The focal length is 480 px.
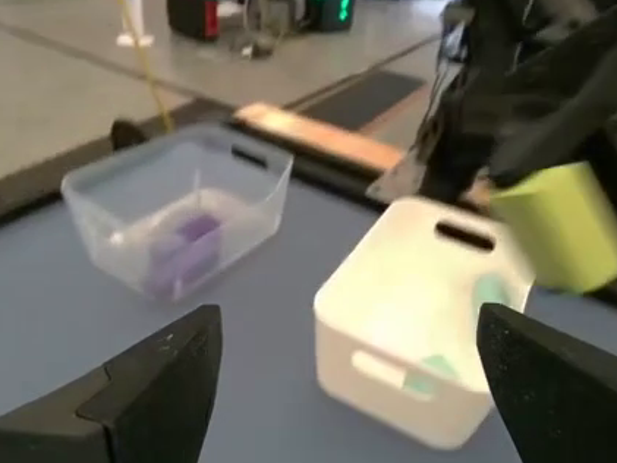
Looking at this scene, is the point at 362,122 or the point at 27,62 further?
the point at 27,62

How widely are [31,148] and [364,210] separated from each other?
2.32 meters

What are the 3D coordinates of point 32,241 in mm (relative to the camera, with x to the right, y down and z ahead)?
(-277, 10, 473)

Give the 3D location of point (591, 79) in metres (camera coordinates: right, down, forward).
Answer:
(0.088, -0.047, 0.149)

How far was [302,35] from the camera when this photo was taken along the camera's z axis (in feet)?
13.83

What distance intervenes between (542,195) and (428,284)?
0.34 metres

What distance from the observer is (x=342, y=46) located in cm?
405.0

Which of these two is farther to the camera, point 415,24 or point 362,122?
point 415,24

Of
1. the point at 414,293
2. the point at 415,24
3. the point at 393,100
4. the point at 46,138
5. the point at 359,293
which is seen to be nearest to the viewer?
the point at 359,293

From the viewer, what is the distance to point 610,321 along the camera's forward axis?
0.44 metres

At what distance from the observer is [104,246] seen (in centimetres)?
42.4

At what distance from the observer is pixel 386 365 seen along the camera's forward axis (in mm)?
303

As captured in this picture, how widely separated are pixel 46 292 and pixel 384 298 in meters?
0.30

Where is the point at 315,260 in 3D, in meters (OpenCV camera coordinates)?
(0.007, 0.029, 0.483)

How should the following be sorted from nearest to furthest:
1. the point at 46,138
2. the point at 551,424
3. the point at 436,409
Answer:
the point at 551,424 < the point at 436,409 < the point at 46,138

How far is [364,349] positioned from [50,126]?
2.73 meters

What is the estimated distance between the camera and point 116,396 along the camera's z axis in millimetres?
64

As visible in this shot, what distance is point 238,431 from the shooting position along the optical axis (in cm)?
32.3

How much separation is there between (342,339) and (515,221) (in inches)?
7.56

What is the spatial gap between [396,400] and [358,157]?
39.2cm

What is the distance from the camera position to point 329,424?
0.33 meters

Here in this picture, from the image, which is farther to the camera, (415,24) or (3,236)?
(415,24)

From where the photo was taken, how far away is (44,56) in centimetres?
343.5
